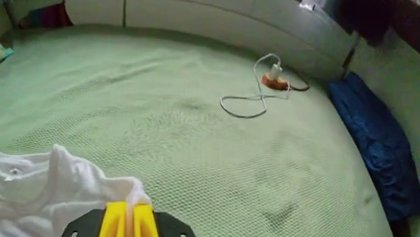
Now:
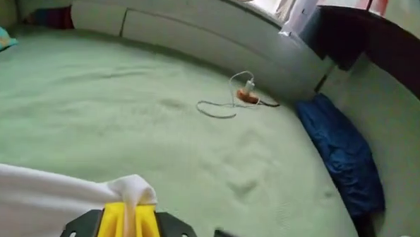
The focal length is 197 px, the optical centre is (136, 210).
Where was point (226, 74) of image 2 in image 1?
[249, 57]
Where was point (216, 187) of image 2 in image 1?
[249, 219]
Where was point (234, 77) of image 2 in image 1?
[259, 62]
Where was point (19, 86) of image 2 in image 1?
[18, 108]
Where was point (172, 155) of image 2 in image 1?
[198, 182]
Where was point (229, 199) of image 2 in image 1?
[265, 231]
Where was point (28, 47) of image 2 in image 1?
[26, 55]
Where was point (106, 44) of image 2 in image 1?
[109, 38]
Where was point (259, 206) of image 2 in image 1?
[297, 234]
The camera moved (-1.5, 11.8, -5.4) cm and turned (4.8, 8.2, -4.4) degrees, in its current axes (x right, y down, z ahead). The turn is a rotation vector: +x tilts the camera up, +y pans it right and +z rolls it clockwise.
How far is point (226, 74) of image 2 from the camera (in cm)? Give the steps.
In image 1: (249, 57)
Lens distortion: too large to triangulate
Estimated depth ~ 99.3 cm
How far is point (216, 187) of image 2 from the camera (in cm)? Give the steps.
In image 1: (249, 219)
Lens distortion: too large to triangulate
Estimated depth ~ 43.8 cm
